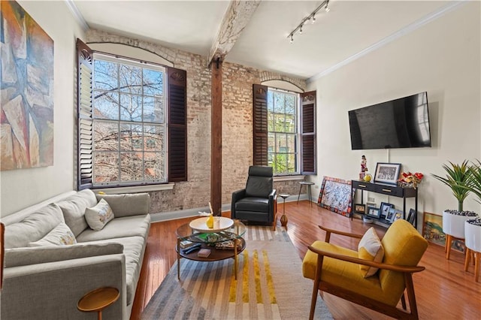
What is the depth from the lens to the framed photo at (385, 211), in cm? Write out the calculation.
Edge pixels: (384, 202), (384, 219)
Actual span across the view ≈ 31.6 cm
Apparent span = 219 − 202 = 17 px
Focal length ≈ 210 px
Distance from the camera = focal length × actual span / apparent span = 210 × 31.6 / 17 = 390.4 cm
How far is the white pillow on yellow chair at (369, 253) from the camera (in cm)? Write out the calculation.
Edge pixels: (368, 229), (374, 275)
Actual span across the view ≈ 34.2 cm
Apparent span = √((374 − 368)² + (275 − 229)²) = 46 px
Distance from the camera = focal length × actual span / apparent span = 210 × 34.2 / 46 = 156.1 cm
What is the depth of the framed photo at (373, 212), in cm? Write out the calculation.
Edge pixels: (366, 212), (380, 212)
Actual span across the view ≈ 26.1 cm
Apparent span = 380 − 366 = 14 px
Distance from the camera = focal length × actual span / apparent span = 210 × 26.1 / 14 = 391.5 cm
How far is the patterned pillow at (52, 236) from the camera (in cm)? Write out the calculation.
Edge pixels: (29, 244), (76, 241)
Actual span across the view ≈ 38.7 cm
Apparent span = √((76 − 29)² + (244 − 241)²) = 47 px
Distance from the camera = focal length × actual span / apparent span = 210 × 38.7 / 47 = 172.9 cm
